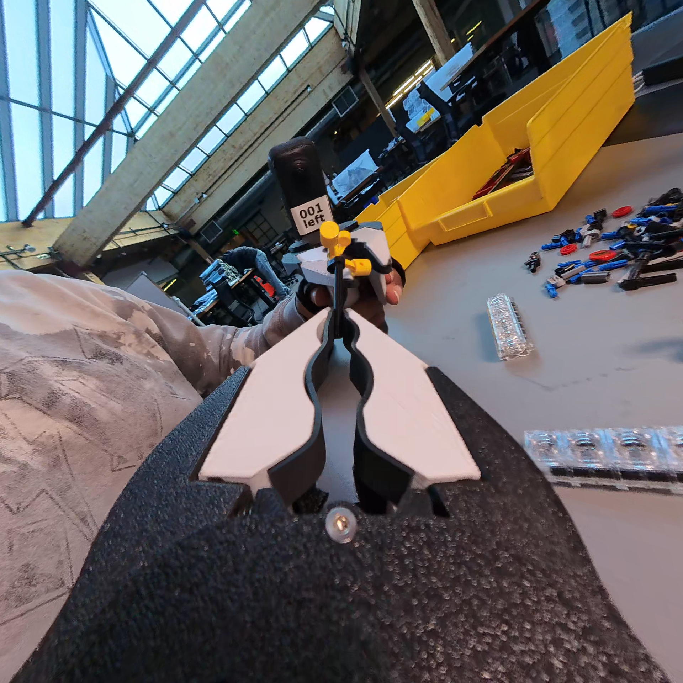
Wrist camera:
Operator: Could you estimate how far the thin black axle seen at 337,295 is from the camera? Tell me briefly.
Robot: 13.7 centimeters from the camera.
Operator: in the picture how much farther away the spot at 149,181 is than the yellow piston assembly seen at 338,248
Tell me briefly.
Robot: The spot at 149,181 is farther by 442.8 centimeters.
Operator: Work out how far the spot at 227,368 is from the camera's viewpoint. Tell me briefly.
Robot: It's 42.3 centimeters away.
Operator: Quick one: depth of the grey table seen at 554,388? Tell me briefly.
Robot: Looks like 18.0 centimeters.
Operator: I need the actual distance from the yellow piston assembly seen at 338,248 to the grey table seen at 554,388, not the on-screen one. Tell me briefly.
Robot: About 15.9 centimeters, straight-line.
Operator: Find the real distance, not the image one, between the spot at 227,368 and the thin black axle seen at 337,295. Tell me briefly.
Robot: About 33.7 centimeters, straight-line.
